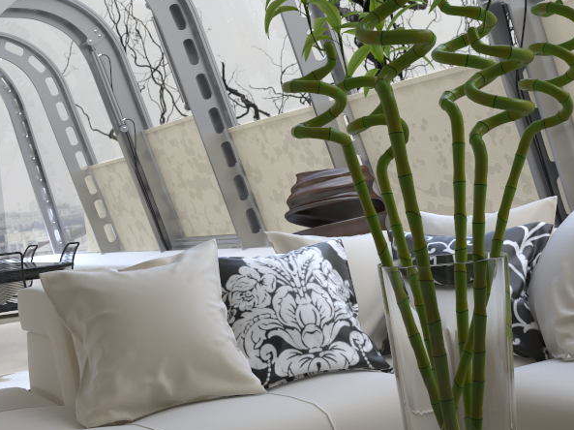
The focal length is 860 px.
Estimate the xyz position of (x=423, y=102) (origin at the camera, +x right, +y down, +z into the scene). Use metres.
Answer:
(0.81, -0.68, 5.27)

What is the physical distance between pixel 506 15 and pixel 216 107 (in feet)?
10.3

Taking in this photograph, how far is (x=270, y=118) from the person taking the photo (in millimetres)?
6517

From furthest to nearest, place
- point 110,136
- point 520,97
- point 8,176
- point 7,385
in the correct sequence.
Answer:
point 8,176 → point 110,136 → point 7,385 → point 520,97

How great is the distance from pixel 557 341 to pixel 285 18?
11.1ft

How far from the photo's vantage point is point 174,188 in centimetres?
819

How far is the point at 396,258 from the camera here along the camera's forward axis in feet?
10.9

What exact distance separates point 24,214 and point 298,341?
29.7ft

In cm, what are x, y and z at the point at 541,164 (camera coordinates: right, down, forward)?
(129, -26, 453)

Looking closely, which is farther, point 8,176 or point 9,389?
point 8,176

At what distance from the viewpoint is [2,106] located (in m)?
10.7

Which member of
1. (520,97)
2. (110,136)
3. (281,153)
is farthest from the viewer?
(110,136)

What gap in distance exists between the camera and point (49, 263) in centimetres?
744

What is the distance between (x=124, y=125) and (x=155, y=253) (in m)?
1.32

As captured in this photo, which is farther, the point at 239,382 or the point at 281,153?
the point at 281,153

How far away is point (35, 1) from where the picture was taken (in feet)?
25.2

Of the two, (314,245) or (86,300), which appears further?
(314,245)

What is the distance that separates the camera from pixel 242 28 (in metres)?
6.49

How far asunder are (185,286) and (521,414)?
1.05 m

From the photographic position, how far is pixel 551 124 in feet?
4.62

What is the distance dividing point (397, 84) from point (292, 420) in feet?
10.9

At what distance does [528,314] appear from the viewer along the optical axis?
9.65ft

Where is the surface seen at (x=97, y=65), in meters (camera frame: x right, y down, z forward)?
(-1.79, -1.41, 7.97)
